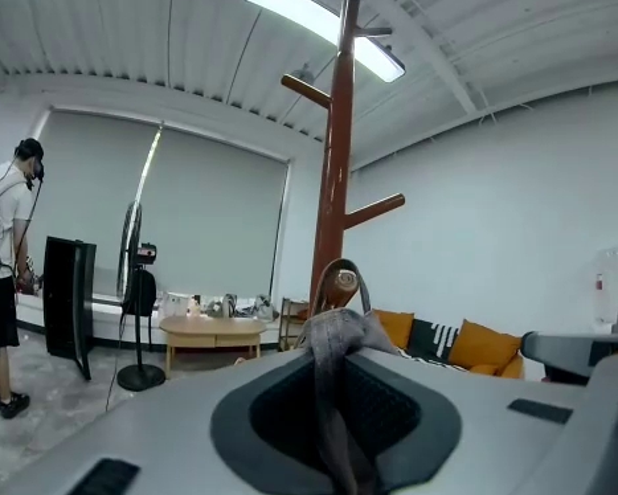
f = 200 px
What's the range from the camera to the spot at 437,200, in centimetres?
The camera is 184 cm from the spot at 437,200.
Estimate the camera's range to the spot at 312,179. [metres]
2.77 m or so.
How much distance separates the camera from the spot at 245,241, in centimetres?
The spot at 245,241 sits about 245 cm away.
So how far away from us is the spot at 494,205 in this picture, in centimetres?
133 cm, roughly.
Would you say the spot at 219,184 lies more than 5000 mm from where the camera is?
no
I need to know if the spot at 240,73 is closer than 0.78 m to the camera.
no
